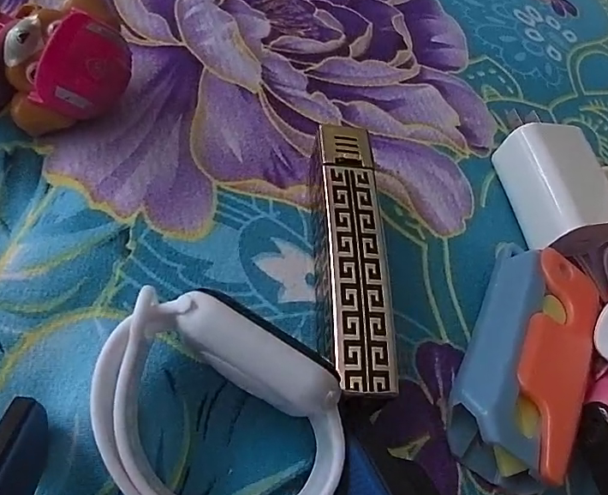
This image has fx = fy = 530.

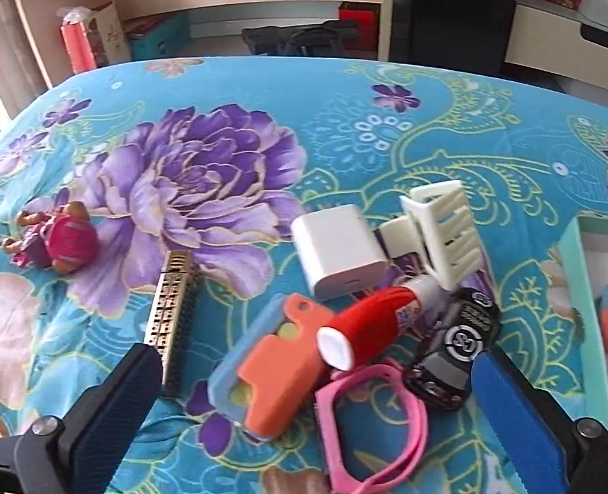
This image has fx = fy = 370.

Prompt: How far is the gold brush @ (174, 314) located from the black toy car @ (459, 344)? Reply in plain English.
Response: About 13.7 centimetres apart.

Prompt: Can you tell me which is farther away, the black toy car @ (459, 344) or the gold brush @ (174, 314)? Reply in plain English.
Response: The more distant is the gold brush.

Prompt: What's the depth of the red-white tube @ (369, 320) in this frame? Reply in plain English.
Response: Looks like 16.0 centimetres.

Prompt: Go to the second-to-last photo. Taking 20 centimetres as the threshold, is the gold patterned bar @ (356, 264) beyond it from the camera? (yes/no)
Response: No

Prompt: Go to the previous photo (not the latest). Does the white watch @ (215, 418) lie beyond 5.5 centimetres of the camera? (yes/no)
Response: Yes

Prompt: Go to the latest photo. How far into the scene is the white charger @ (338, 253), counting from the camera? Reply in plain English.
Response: Close to 19.4 centimetres.

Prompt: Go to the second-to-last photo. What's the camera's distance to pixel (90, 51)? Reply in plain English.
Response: 13.4 centimetres from the camera.

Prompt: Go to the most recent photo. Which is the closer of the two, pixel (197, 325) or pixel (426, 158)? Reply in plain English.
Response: The nearer one is pixel (197, 325).

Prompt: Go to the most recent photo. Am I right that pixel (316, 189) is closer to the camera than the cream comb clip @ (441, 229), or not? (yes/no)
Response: No

